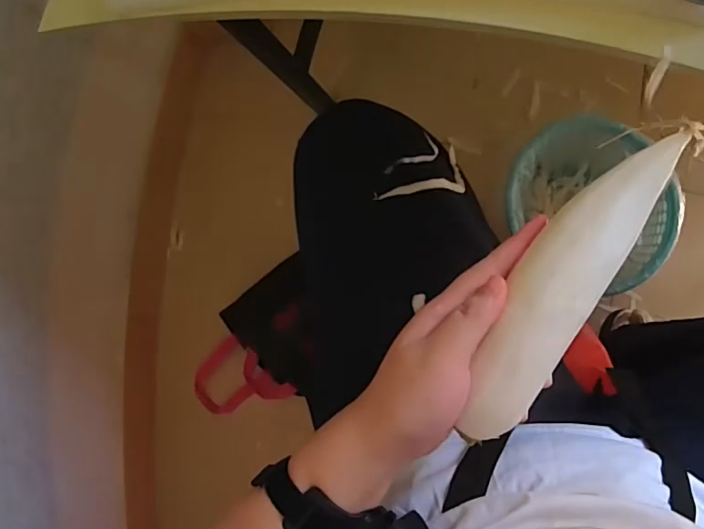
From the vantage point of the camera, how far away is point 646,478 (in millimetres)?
320

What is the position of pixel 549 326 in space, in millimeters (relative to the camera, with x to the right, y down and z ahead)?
(104, 32, 280)

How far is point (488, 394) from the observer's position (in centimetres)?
29.1

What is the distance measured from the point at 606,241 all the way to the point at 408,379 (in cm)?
12.9

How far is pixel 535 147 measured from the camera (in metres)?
0.767

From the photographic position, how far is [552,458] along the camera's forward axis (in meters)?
0.343

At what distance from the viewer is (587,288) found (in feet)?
0.908

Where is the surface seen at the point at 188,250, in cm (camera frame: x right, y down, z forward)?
(-36.6, -3.7, 121.0)

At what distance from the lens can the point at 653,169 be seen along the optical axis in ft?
0.905

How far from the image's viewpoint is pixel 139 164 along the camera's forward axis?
3.554 feet

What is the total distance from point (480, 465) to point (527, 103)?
82.7 centimetres

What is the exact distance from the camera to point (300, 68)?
0.918 meters

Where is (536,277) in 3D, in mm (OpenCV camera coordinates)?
(96, 6, 281)

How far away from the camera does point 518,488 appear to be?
0.332 meters
